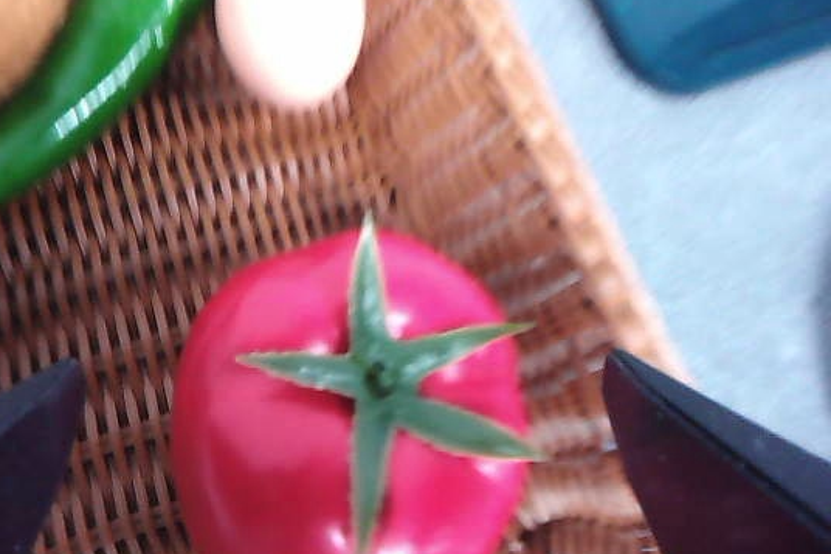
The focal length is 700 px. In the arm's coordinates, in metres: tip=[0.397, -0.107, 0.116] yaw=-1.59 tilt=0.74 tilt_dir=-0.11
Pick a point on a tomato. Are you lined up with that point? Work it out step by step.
Tomato: at (351, 427)
Where the gripper would land, going straight down: (348, 379)
Offset right in the picture ≈ 0.000 m
Offset up in the picture ≈ -0.008 m
Picture right, in the arm's axes = (cos(yaw), sin(yaw)) = (cos(-1.59), sin(-1.59)) = (-0.019, -1.000)
Picture up, in the arm's axes = (-sin(yaw), cos(yaw)) = (1.000, -0.019)
Move = offset right × picture right + offset up × picture up = 0.000 × (-0.019, -1.000) + (-0.008) × (1.000, -0.019) = (-0.008, 0.000) m
Goal = tip + move = (0.397, -0.107) + (-0.008, 0.000) = (0.389, -0.107) m
Length of the move = √((-0.008)² + 0.000²) = 0.008 m
Lined up (within 0.02 m)? 0.008 < 0.02, so yes
